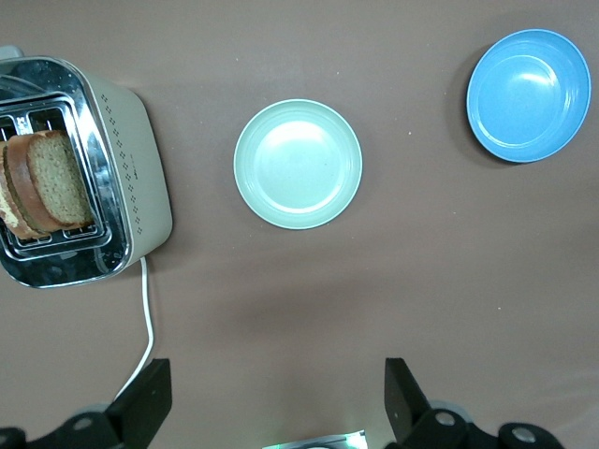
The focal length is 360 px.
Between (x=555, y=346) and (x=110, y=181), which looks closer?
(x=110, y=181)

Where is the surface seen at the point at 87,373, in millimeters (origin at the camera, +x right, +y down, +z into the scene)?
(-377, 255, 630)

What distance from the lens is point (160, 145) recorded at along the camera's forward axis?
1.863 feet

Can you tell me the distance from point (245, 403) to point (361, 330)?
25.0cm

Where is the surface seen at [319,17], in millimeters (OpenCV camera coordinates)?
(26, -320, 545)

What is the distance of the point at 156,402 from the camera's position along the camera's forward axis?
0.136 metres

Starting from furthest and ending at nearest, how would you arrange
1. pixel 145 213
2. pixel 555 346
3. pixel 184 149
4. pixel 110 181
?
1. pixel 555 346
2. pixel 184 149
3. pixel 145 213
4. pixel 110 181

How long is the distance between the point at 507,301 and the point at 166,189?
2.023 feet

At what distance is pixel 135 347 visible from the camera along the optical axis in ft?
2.054

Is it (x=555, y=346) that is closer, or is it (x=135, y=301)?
(x=135, y=301)

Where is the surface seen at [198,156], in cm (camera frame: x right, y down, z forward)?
(-16.4, -11.4, 57.4)

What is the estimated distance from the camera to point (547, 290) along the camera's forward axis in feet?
2.113

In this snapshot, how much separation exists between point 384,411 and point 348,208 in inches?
15.32

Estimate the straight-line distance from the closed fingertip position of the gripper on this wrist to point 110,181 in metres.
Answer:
0.334

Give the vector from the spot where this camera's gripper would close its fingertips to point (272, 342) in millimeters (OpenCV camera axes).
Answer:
(-42, 139, 473)

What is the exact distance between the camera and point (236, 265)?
609 millimetres

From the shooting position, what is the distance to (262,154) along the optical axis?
0.571 meters

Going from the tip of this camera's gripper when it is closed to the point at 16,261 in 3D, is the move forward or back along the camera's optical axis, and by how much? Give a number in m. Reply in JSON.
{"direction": "forward", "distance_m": 0.243}

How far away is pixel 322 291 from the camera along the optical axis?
2.049ft

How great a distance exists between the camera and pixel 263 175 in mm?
577

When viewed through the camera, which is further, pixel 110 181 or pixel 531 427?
pixel 110 181

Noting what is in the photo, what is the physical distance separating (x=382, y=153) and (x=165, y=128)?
0.346 meters

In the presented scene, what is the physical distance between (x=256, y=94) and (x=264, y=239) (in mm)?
232

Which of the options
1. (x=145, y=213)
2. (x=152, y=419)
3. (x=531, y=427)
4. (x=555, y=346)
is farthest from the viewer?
(x=555, y=346)

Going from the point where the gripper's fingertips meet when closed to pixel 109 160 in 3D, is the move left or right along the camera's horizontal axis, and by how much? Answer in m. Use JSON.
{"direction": "left", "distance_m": 0.205}

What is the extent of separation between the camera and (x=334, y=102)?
1.868 ft

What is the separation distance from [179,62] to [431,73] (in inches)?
15.44
